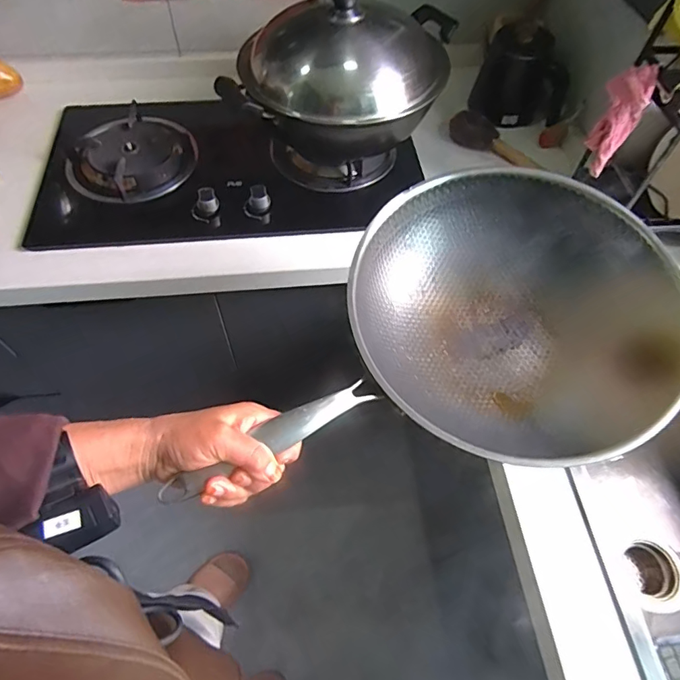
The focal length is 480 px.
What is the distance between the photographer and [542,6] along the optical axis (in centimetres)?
98.8

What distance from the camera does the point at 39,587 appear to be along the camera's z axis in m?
0.19

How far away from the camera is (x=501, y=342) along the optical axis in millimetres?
557

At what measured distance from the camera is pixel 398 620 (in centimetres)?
117.4

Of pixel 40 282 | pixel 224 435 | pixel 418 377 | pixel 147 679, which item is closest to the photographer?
pixel 147 679

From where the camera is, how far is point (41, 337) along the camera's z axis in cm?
97.5

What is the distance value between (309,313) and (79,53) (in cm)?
76.7

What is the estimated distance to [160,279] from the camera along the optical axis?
784 millimetres

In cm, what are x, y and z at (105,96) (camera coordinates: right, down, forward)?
(-53.0, -55.1, 104.5)

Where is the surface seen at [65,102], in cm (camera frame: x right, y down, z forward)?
(-62.3, -53.9, 104.5)

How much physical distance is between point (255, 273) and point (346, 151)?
0.866 feet

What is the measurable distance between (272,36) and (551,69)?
0.54 meters

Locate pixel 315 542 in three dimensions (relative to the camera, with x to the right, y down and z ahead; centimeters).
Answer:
(-6.7, 54.3, 129.4)

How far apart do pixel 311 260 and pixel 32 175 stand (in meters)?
0.55

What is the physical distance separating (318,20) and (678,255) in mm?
716

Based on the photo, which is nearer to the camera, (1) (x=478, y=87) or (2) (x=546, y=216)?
(2) (x=546, y=216)

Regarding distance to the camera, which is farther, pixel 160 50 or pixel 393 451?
pixel 393 451

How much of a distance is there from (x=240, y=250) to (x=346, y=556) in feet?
2.87

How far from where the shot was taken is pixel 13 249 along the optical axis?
80.2 centimetres

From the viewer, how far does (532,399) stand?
0.52m

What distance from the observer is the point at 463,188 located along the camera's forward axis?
0.56 m

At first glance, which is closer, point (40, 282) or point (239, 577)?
point (40, 282)

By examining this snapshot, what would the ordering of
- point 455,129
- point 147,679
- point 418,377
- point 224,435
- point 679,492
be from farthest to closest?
point 455,129
point 679,492
point 418,377
point 224,435
point 147,679
